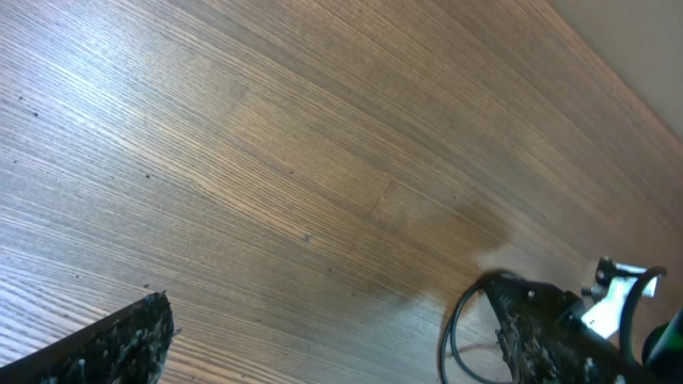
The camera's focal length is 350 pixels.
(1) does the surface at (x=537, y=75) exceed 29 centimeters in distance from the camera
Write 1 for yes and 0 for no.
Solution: 1
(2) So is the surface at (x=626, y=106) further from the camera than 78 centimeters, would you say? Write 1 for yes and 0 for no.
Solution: 0
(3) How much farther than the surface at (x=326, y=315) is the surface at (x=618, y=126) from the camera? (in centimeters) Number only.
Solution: 11.9
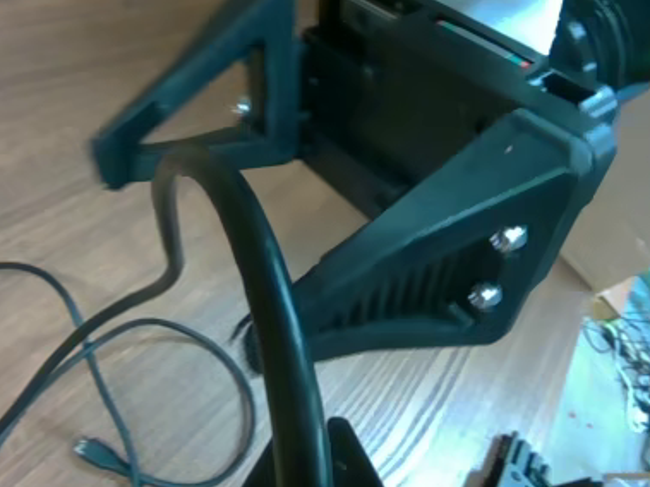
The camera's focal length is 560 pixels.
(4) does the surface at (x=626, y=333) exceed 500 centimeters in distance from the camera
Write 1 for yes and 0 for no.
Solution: 0
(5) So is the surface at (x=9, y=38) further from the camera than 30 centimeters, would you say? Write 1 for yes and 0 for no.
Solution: 1
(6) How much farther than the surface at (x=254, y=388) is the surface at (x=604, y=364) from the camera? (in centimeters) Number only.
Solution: 168.1
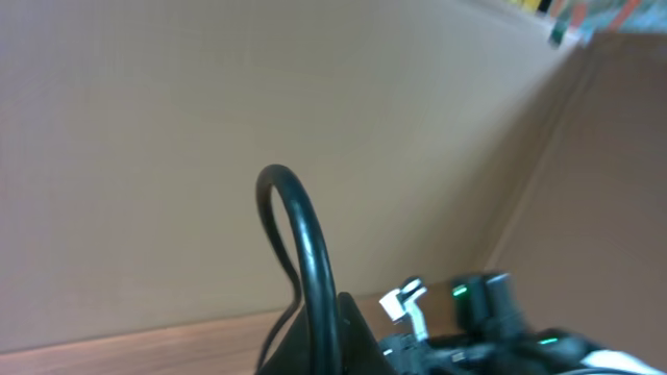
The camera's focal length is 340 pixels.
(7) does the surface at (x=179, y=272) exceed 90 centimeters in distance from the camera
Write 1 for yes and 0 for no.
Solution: 0
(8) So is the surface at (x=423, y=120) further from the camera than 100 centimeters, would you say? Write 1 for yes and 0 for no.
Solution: 0
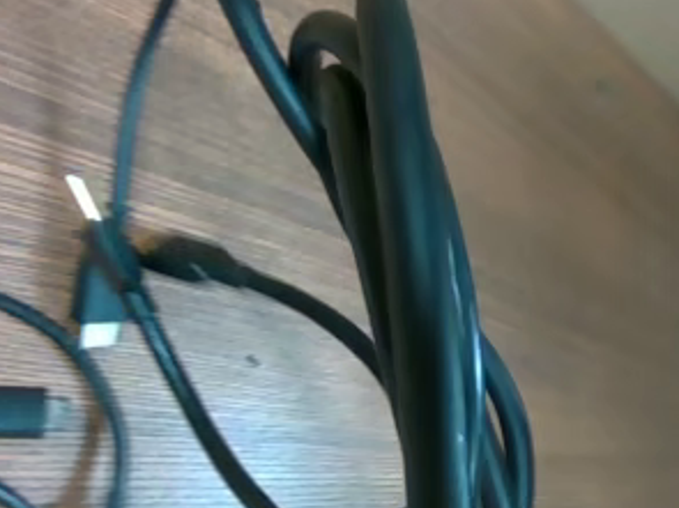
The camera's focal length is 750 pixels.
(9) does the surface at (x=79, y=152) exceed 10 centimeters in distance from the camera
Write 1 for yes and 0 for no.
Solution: 1
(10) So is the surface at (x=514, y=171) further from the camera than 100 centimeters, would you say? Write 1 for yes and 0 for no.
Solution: 0
